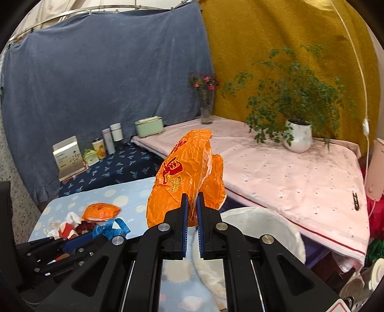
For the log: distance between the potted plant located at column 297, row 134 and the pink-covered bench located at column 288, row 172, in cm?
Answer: 21.4 centimetres.
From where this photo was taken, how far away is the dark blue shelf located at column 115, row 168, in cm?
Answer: 78.4 centimetres.
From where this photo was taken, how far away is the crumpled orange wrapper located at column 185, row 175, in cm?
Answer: 14.9 centimetres.
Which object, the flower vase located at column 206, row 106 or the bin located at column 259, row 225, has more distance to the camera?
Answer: The flower vase.
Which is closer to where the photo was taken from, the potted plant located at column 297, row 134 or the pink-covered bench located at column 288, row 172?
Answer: The pink-covered bench.
